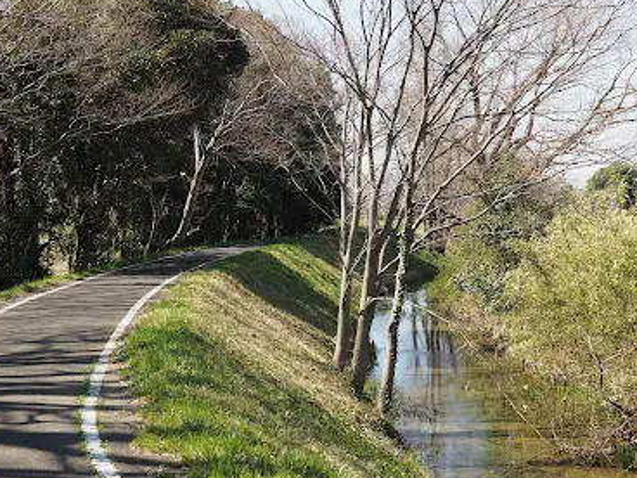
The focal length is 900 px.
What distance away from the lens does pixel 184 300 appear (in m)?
18.2

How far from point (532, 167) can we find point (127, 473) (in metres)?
14.2

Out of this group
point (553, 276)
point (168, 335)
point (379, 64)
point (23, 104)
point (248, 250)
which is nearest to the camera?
point (168, 335)

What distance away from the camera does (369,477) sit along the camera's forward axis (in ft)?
27.8

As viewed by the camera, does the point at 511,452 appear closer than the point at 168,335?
No

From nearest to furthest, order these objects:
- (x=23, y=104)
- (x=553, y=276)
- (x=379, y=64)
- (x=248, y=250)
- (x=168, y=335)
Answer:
(x=168, y=335) < (x=379, y=64) < (x=553, y=276) < (x=23, y=104) < (x=248, y=250)

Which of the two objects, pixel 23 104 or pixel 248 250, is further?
pixel 248 250

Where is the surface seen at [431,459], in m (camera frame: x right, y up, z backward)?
(1.91, -3.76, -15.83)

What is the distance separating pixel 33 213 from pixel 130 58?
6.34 m

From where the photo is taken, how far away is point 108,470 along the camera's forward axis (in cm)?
705

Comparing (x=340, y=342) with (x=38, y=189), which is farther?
(x=38, y=189)

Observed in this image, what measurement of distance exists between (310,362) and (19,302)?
6.31 metres

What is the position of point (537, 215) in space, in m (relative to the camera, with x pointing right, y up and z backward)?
(5.90, 0.65, -25.30)

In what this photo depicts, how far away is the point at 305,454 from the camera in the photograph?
27.2ft

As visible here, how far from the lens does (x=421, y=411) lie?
19.9 meters

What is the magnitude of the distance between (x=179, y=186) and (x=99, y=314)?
2602 centimetres

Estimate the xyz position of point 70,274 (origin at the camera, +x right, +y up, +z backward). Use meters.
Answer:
(-7.12, -1.03, -25.44)

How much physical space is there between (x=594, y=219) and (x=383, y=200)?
4544mm

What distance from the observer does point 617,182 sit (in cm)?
2342

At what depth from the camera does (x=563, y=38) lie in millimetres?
16326

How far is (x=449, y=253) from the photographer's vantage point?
1410 inches

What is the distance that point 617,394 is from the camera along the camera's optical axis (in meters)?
16.1

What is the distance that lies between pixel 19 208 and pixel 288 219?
30123 mm
